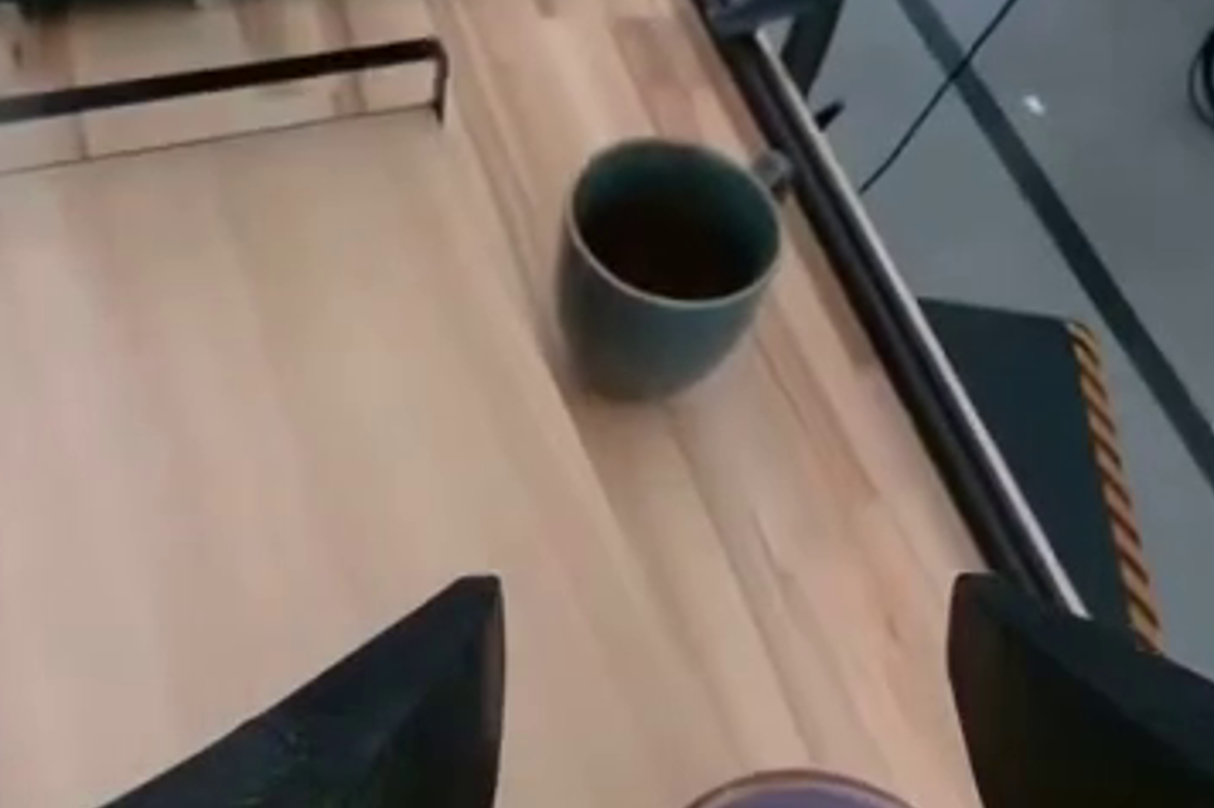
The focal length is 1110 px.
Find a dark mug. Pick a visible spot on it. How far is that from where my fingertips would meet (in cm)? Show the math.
Where the fingertips would meet: at (747, 618), depth ≈ 10.9 cm
Dark mug: at (670, 236), depth ≈ 55.0 cm
Forward = object depth - fingertip depth = 55.0 - 10.9 = 44.1 cm
Right of the fingertips ≈ 0.5 cm
Down from the fingertips ≈ -11.3 cm
Total distance = √(forward² + right² + down²) = √(44.1² + 0.5² + (-11.3)²) = 45.5 cm
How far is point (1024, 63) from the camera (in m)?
2.159
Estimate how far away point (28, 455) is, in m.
0.351
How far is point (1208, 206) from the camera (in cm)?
204.3
